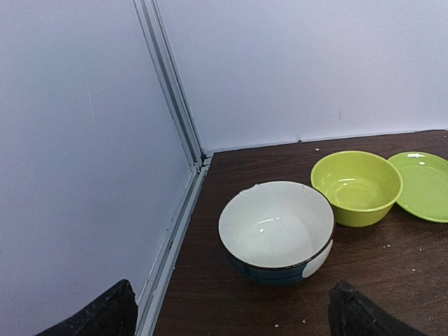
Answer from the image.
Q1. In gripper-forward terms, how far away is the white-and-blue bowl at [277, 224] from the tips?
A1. Looks like 149 mm.

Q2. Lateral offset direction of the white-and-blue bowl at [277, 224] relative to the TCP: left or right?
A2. Easy: right.

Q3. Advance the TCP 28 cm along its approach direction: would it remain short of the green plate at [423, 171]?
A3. No

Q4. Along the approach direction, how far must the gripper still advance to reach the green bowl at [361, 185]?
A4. Approximately 195 mm.

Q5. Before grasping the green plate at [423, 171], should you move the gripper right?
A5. Yes

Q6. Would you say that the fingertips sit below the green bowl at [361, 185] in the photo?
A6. Yes.

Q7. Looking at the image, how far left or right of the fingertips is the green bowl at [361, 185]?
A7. 177 mm right, approximately.

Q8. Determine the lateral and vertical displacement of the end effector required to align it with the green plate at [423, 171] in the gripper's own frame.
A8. Shift 306 mm right and 26 mm down.

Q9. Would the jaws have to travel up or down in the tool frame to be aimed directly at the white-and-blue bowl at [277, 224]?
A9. Move the gripper down.

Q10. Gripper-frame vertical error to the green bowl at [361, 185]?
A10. Move 44 mm down.

